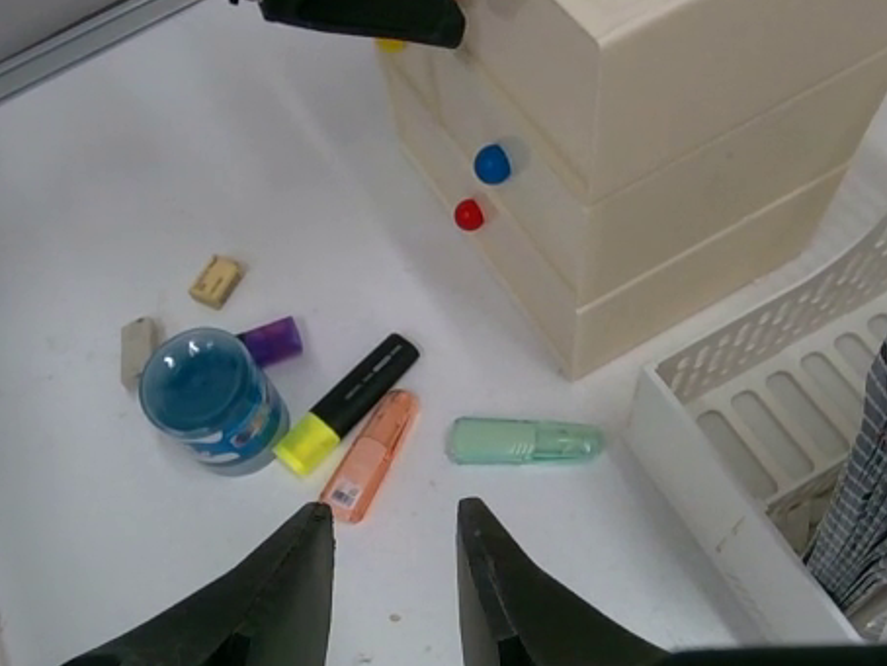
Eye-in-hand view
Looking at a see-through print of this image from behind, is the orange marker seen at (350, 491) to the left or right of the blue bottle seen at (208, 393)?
left

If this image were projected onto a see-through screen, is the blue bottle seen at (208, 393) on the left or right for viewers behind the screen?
right

